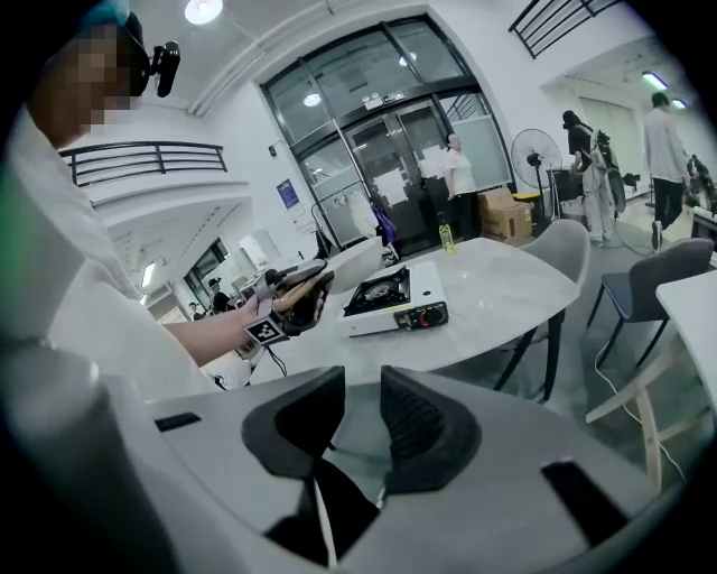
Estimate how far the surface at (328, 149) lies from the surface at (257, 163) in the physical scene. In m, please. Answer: About 1.323m.
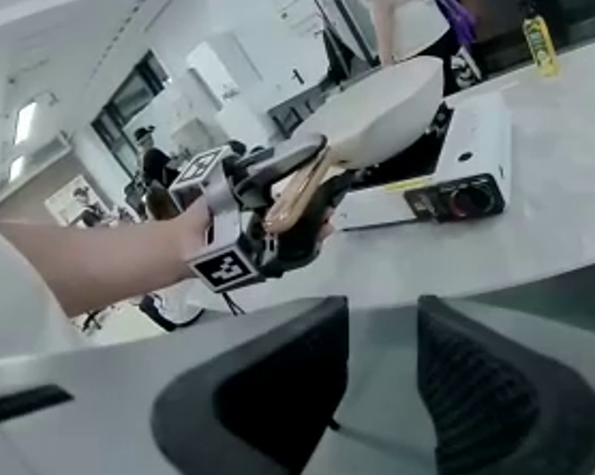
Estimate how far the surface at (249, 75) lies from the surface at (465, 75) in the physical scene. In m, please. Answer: About 2.193m.
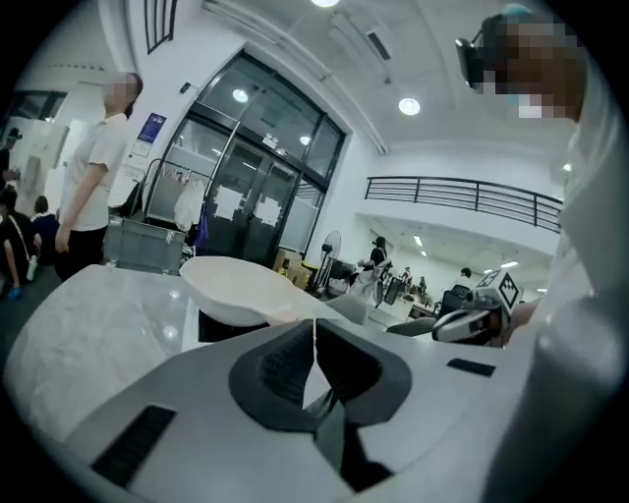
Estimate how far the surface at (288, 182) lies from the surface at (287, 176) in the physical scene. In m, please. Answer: About 0.132m.
